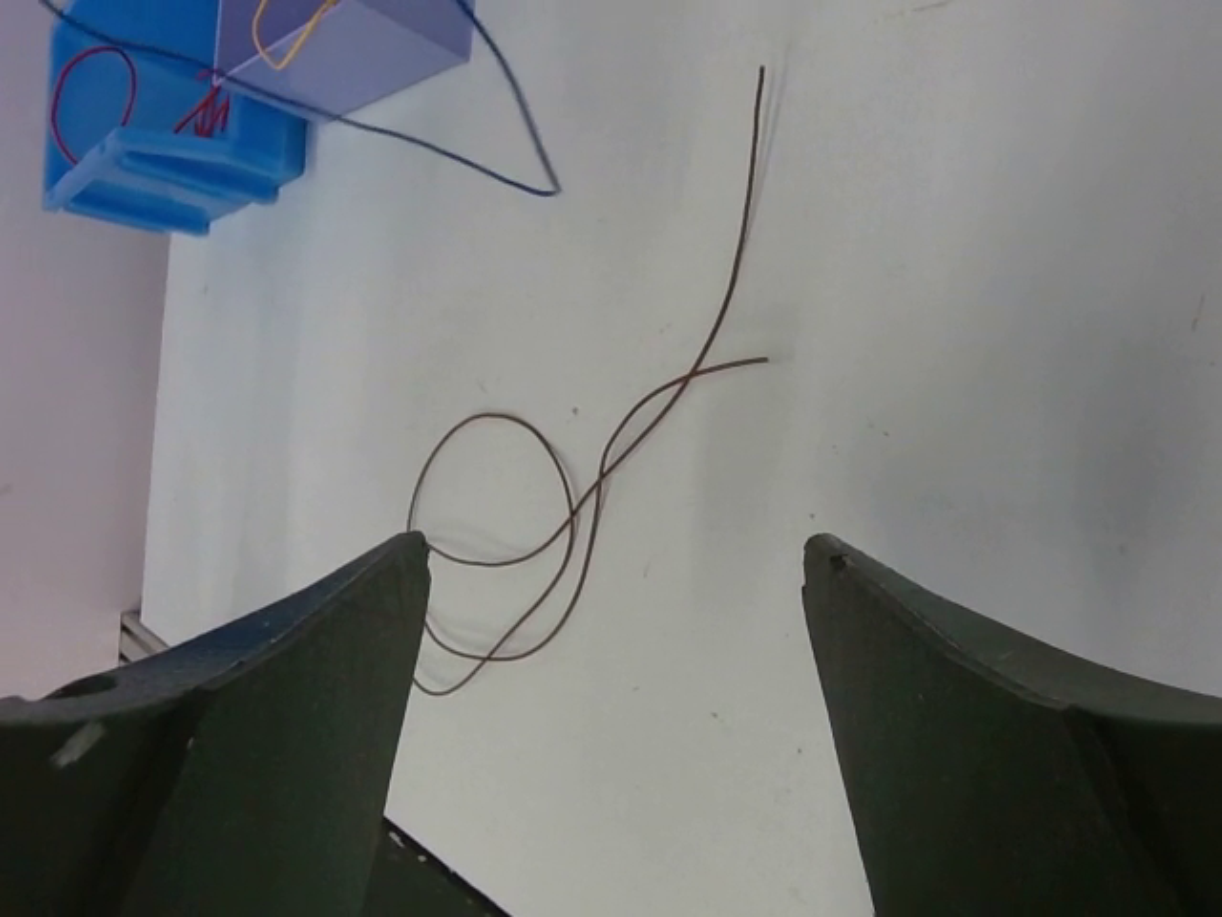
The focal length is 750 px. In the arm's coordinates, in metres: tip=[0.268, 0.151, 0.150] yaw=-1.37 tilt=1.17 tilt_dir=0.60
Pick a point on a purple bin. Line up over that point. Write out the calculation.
Purple bin: pixel (371, 48)
Where the gripper would land: (885, 550)
Offset right in the picture ≈ -0.245 m
Offset up in the picture ≈ 0.272 m
Picture right, in the arm's axes = (cos(yaw), sin(yaw)) = (cos(-1.37), sin(-1.37)) = (0.199, -0.980)
Picture up, in the arm's axes = (-sin(yaw), cos(yaw)) = (0.980, 0.199)
Move = offset right · picture right + offset up · picture up = -0.245 · (0.199, -0.980) + 0.272 · (0.980, 0.199) = (0.218, 0.294) m
Target = tip + move = (0.268, 0.151) + (0.218, 0.294) = (0.486, 0.445) m
Distance to move = √(0.218² + 0.294²) = 0.366 m
Lined up before moving (within 0.02 m)? 0.366 ≥ 0.02, so no
